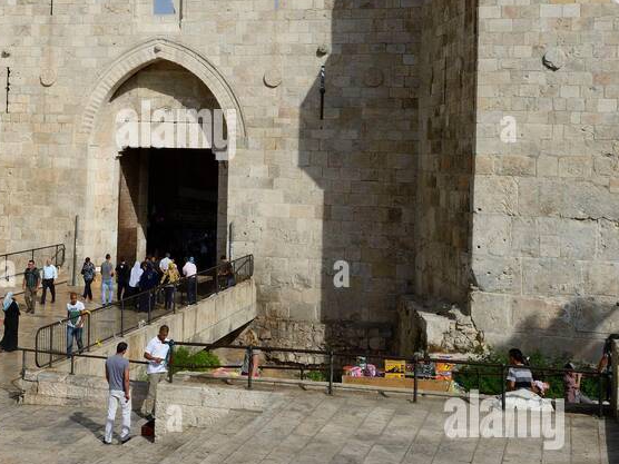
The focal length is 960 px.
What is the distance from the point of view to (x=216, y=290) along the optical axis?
20.2 metres

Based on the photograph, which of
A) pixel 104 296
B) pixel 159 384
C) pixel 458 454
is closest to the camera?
pixel 458 454

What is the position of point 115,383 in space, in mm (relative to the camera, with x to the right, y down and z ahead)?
(-2384, 1862, 11714)

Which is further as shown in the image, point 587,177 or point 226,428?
point 587,177

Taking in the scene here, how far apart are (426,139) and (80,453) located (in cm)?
1084

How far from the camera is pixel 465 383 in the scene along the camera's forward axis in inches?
558

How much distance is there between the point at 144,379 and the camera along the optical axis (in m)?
13.7

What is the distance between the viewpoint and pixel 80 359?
14802mm

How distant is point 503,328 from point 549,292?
91 cm

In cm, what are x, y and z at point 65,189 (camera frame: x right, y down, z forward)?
(-592, -101, 2282)

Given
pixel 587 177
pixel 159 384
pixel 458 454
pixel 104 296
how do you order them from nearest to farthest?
pixel 458 454
pixel 159 384
pixel 587 177
pixel 104 296

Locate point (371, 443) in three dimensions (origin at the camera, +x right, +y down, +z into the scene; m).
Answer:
(0.64, 2.27, 10.70)

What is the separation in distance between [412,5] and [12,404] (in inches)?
487

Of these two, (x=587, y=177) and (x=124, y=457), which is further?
(x=587, y=177)

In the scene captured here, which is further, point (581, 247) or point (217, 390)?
point (581, 247)

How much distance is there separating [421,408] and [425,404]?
21 centimetres

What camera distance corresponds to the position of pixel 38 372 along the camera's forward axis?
14292 millimetres

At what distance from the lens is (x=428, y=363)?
14.5 m

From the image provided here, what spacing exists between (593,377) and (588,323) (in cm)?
217

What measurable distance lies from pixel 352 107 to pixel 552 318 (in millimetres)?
7643

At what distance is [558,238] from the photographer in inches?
622

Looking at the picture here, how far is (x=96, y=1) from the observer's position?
22581 mm

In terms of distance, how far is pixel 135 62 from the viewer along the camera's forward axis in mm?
22436
